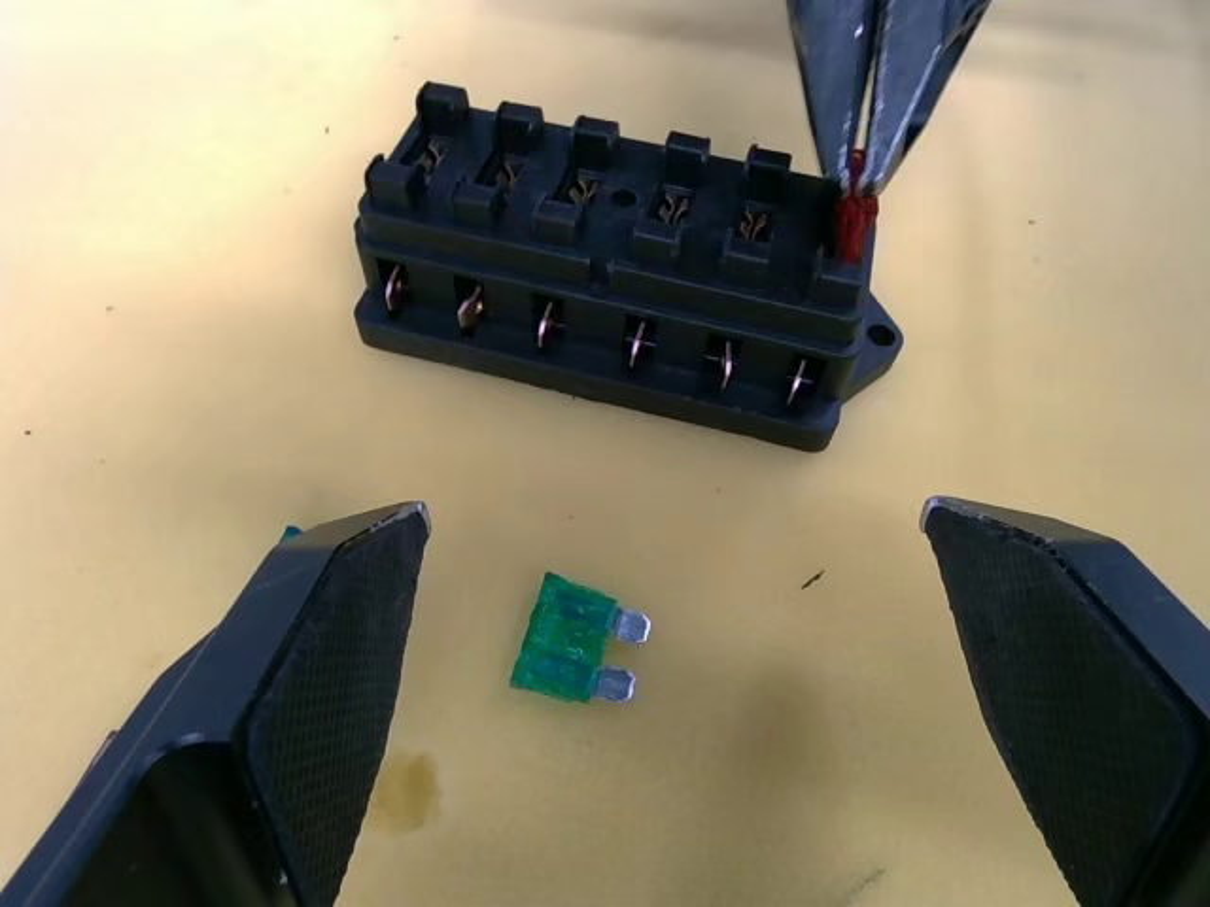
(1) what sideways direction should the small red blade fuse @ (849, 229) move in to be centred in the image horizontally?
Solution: left
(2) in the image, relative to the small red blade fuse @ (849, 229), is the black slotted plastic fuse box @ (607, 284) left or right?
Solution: left
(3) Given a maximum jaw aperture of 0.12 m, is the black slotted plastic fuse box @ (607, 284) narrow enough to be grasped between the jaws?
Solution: yes
